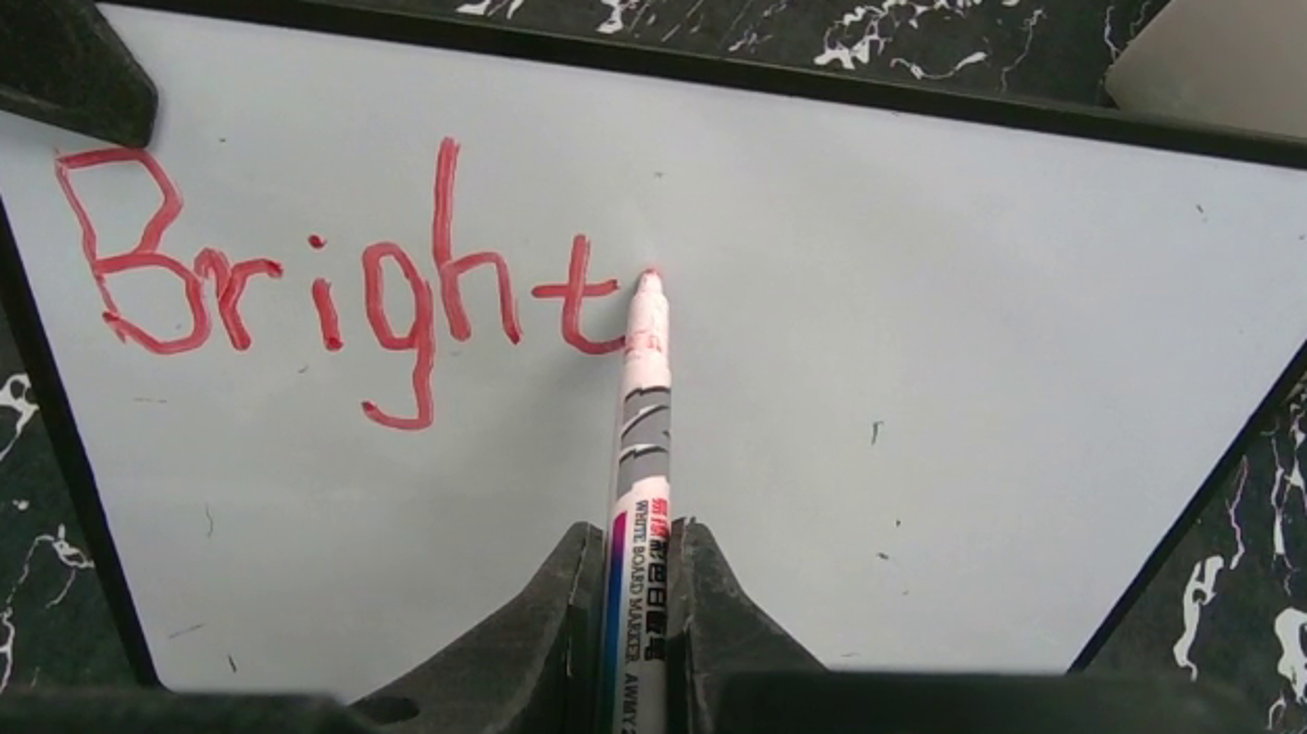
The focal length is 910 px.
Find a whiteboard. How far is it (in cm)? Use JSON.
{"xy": [999, 307], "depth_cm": 20.6}
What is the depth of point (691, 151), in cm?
17.5
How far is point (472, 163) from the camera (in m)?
0.172
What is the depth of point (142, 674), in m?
0.255
